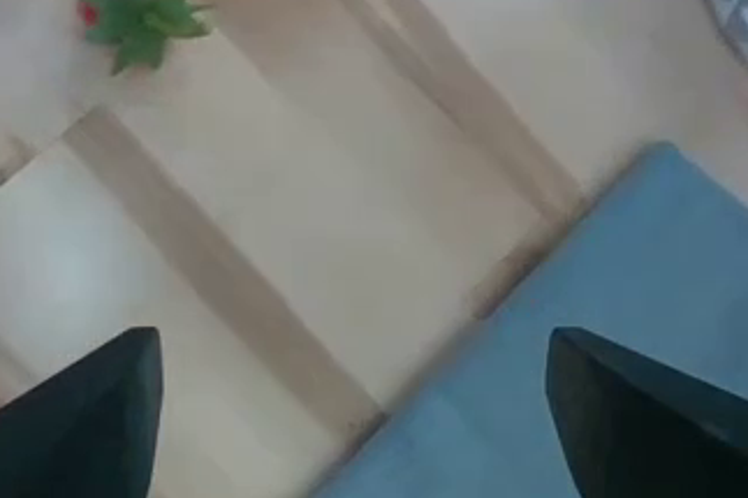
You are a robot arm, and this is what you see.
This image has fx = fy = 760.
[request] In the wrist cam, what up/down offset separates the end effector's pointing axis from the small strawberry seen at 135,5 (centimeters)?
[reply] 4.0 up
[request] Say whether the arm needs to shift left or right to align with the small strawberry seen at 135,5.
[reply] left
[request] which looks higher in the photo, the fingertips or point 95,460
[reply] the fingertips
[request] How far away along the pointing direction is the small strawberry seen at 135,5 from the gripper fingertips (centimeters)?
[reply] 13.3
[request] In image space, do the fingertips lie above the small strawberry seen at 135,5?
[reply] no
